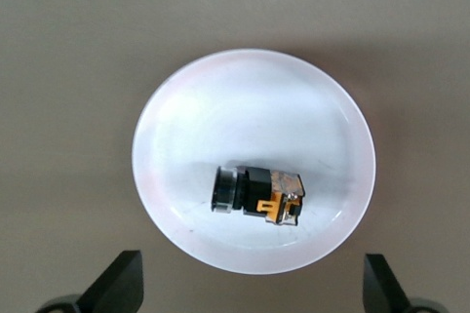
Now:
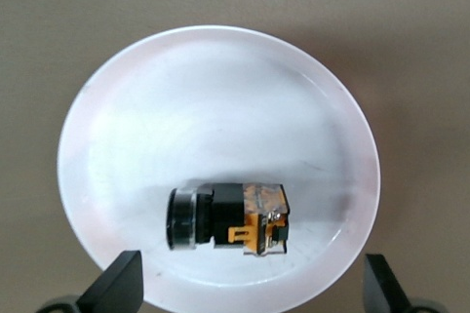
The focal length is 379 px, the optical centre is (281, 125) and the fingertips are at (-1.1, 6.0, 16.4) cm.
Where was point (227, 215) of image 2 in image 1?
[259, 190]
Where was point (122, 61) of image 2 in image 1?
[196, 67]
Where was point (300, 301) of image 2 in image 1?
[300, 265]
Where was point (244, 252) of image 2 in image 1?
[266, 220]
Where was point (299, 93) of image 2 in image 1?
[319, 104]
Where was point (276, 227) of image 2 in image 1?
[293, 205]
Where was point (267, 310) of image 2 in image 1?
[274, 269]
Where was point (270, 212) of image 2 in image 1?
[290, 193]
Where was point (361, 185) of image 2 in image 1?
[359, 183]
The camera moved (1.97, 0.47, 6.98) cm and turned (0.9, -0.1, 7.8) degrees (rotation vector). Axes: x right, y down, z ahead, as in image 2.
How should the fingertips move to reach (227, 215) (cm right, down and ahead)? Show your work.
Same point in image 1: (259, 190)
Lens distortion: small
Without the rotation = (259, 190) rotated by (-0.9, 0.1, -7.8) degrees = (269, 198)
Shift in x = 269 − 227 = 42 px
Pixels from centre = 269 − 281 = -12 px
Depth = (focal length × move right − pixels from centre × move ahead) / shift = (379 × 1.97 − (-12) × 6.98) / 42 = (746.63 − (-83.76)) / 42 = 830.39 / 42 = 19.8 cm
Right of the camera = (x − centre x) × depth / focal length = (227 − 281) × 19.8 / 379 = -2.8 cm
Down from the camera = (y − centre y) × depth / focal length = (215 − 125) × 19.8 / 379 = 4.7 cm
From the fingertips = (right, down, depth) − fingertips = (-2.8, 4.7, 19.8) − (-1.1, 6.0, 16.4) = (-1.7, -1.3, 3.4) cm
Between the fingers? no
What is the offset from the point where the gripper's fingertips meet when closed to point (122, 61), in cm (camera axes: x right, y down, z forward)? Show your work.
Same point in image 1: (196, 67)
Lens distortion: small
Without the rotation = (196, 67) rotated by (-0.9, 0.1, -7.8) degrees = (190, 85)
Shift in x = 190 − 122 = 68 px
Pixels from centre = 190 − 281 = -91 px
Depth = (focal length × move right − pixels from centre × move ahead) / shift = (379 × 1.97 − (-91) × 6.98) / 68 = (746.63 − (-635.18)) / 68 = 1381.81 / 68 = 20.3 cm
Right of the camera = (x − centre x) × depth / focal length = (122 − 281) × 20.3 / 379 = -8.5 cm
Down from the camera = (y − centre y) × depth / focal length = (61 − 125) × 20.3 / 379 = -3.4 cm
From the fingertips = (right, down, depth) − fingertips = (-8.5, -3.4, 20.3) − (-1.1, 6.0, 16.4) = (-7.4, -9.4, 3.9) cm
Between the fingers? no
